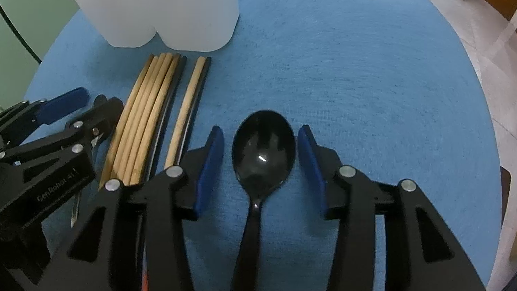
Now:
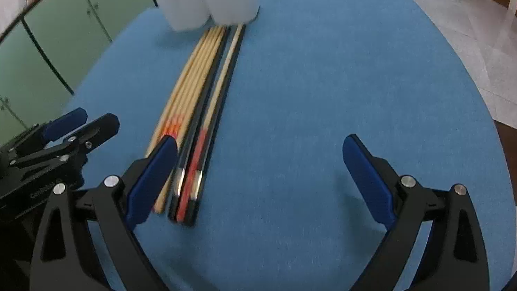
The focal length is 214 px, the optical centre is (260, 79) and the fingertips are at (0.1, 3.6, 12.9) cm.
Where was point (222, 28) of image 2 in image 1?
[173, 59]
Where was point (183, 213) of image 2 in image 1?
out of view
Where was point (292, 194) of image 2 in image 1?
out of view
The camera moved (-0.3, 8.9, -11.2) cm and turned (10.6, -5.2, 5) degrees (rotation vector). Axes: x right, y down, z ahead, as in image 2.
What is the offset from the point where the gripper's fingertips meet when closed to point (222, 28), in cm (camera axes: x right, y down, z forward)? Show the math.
In image 1: (173, 59)
Lens distortion: small
Corrected for the turn = (173, 59) rotated by (-10.6, 5.2, -5) degrees = (195, 105)
Parallax in y = 105 - 28 = 77 px
Pixels from centre = 105 - 79 = 26 px
Depth = (focal length × move down - pixels from centre × move ahead) / parallax = (214 × 8.9 - 26 × (-11.2)) / 77 = (1904.6 - (-291.2)) / 77 = 2195.8 / 77 = 28.5 cm
Right of the camera ≈ -5.3 cm
Down from the camera ≈ -7.1 cm
Offset = (right, down, depth) - fingertips = (-5.3, -7.1, 28.5) - (0.1, 3.6, 12.9) = (-5.4, -10.7, 15.6) cm
Between the fingers? no
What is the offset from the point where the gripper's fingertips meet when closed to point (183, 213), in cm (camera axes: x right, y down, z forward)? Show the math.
In image 1: out of view, so can't triangulate
Estimated depth ≈ 12.0 cm
Right of the camera ≈ -5.4 cm
Down from the camera ≈ 9.3 cm
Offset = (right, down, depth) - fingertips = (-5.4, 9.3, 12.0) - (0.1, 3.6, 12.9) = (-5.5, 5.7, -0.9) cm
Between the fingers? no
